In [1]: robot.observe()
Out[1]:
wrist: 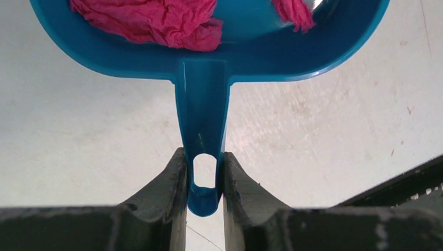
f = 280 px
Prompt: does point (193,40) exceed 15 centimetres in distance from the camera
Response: no

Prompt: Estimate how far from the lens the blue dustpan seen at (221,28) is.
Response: Depth: 11.2 centimetres.

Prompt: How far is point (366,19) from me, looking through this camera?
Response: The depth is 9.1 centimetres.

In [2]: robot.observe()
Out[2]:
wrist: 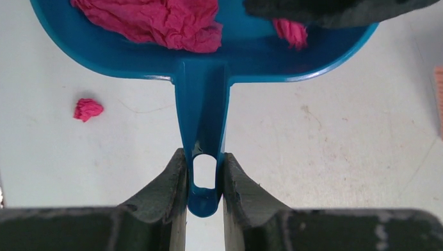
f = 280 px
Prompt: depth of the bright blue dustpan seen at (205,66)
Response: About 9.9 centimetres from the camera.

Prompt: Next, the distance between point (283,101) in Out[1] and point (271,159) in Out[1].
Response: Looks like 5.2 centimetres.

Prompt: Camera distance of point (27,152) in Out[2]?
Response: The camera is 43.6 centimetres from point (27,152) in Out[2].

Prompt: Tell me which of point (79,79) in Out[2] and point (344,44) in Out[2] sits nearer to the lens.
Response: Point (344,44) in Out[2] is closest.

